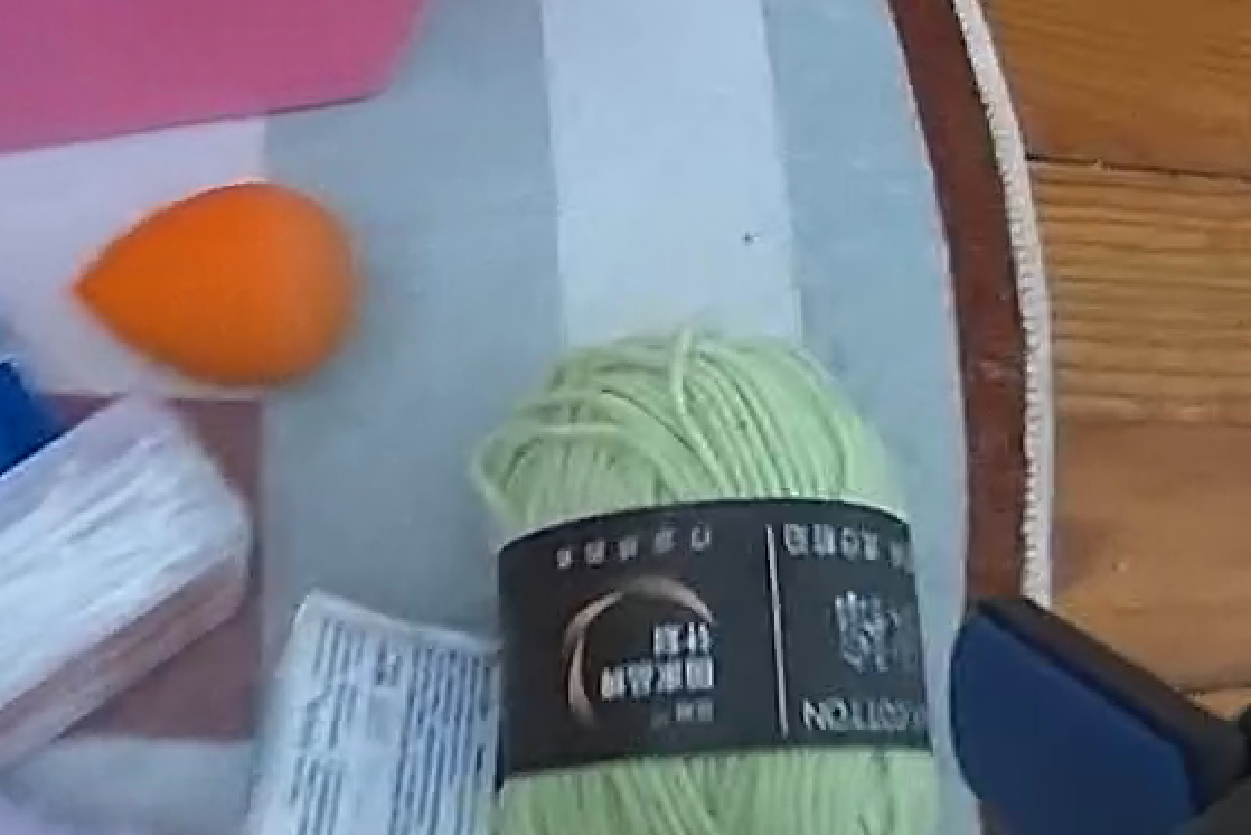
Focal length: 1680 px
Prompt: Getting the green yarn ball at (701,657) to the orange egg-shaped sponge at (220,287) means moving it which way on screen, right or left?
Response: left

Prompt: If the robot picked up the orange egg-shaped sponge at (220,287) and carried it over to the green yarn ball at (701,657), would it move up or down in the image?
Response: down

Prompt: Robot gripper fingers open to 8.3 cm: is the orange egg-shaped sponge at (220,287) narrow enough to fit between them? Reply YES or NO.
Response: YES

